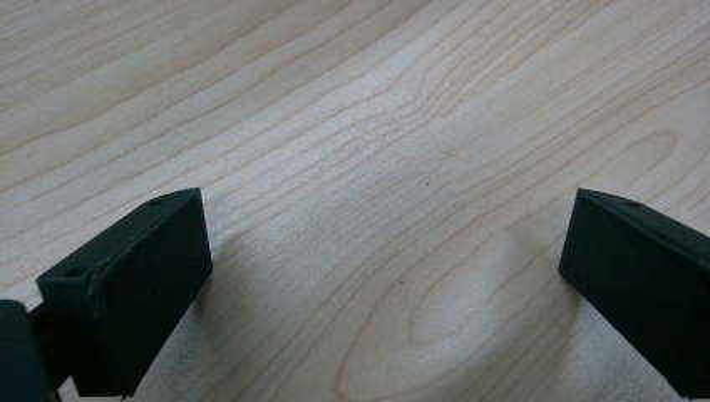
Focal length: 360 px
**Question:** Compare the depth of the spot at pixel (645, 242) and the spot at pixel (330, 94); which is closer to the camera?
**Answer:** spot at pixel (645, 242)

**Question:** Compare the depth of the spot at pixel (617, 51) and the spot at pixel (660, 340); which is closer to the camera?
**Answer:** spot at pixel (660, 340)

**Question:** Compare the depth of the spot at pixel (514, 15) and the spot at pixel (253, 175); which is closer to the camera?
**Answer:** spot at pixel (253, 175)

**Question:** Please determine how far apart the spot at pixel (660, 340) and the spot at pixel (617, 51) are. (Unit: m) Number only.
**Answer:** 0.116

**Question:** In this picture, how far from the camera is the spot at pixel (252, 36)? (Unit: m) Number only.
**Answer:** 0.138

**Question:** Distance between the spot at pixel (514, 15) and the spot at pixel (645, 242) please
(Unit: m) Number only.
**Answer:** 0.112

